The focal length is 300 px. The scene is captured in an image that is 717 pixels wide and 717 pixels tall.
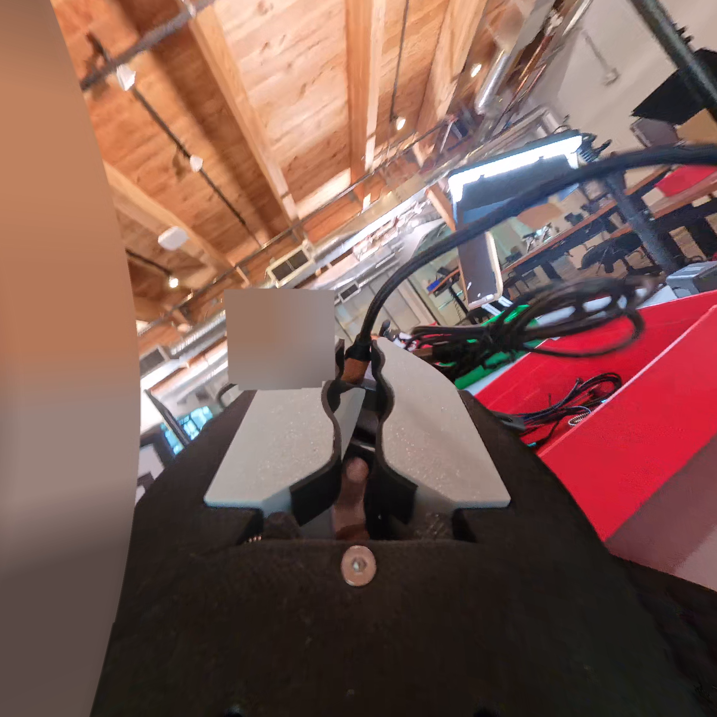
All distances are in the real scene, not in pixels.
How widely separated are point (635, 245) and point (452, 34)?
3.05 meters

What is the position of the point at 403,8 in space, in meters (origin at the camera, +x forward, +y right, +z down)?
(2.851, 0.426, -3.318)

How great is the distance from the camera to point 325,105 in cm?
329.4

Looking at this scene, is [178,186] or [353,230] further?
[353,230]

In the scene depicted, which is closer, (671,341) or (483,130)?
(671,341)

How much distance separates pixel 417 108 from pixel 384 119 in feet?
2.11

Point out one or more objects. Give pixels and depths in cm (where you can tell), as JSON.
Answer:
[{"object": "white tabletop", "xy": [485, 384]}, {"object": "grey box", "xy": [694, 277], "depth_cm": 46.9}, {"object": "red bin", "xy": [628, 427], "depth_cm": 26.2}]

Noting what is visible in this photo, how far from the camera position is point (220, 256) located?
412.1 cm

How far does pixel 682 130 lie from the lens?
1352 mm

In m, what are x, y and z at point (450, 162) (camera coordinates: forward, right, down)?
(4.868, 1.496, -3.170)

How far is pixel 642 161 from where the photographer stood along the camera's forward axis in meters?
0.10

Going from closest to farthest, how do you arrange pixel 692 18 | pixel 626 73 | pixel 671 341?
pixel 671 341 → pixel 692 18 → pixel 626 73

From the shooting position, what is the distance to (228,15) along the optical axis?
2.11m

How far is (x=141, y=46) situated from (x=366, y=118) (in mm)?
2433

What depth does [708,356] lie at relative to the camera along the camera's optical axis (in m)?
0.28

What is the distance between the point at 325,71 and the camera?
2938 millimetres

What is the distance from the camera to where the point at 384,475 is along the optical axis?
72mm

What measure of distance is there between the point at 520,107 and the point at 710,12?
87.17 inches
